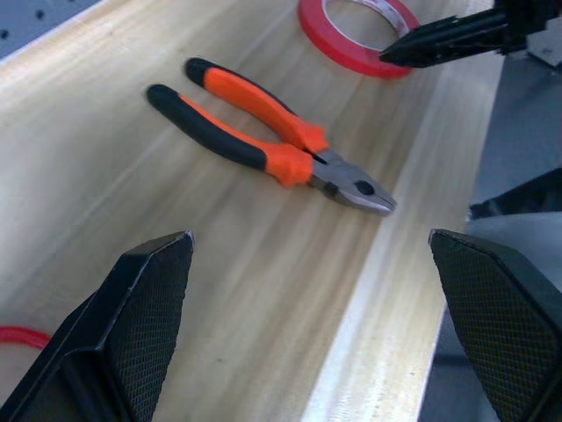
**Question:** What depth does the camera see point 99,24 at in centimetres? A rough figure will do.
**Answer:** 23

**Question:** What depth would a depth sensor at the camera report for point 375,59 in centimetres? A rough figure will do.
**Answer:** 27

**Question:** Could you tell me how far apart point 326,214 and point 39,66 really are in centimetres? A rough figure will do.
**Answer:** 19

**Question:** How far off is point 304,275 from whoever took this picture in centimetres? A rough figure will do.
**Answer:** 19

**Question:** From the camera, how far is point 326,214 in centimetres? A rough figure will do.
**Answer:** 21

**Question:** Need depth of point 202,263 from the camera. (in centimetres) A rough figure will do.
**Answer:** 18

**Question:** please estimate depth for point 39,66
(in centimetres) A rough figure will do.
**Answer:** 21

